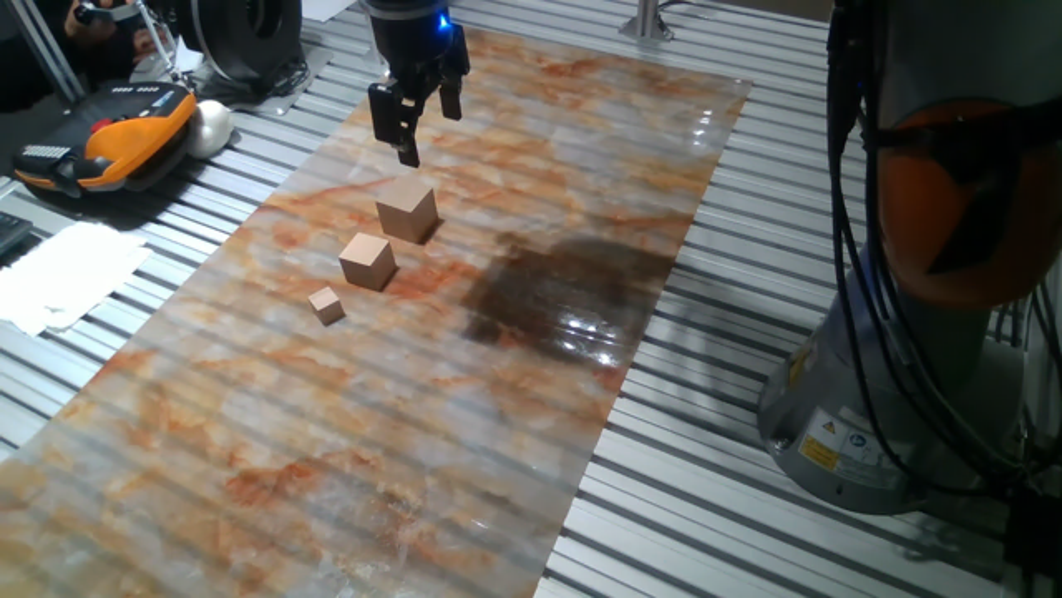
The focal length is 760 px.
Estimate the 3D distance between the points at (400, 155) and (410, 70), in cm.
9.1
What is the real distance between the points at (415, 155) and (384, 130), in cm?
4.8
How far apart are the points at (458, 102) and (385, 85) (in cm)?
12.9
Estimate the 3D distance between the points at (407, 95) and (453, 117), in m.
0.10
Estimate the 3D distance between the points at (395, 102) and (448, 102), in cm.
12.8
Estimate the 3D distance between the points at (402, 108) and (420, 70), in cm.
4.2
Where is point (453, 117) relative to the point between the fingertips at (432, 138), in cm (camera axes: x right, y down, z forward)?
2.1, -2.9, 2.3
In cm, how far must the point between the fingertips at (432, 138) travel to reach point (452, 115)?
4.3
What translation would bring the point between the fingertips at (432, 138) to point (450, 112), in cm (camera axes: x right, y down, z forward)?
1.8, -3.4, 2.0
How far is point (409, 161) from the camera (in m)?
0.79
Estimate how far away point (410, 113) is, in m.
0.76
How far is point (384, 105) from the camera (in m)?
0.73
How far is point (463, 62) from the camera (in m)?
0.82
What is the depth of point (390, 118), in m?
0.74
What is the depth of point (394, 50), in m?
0.72
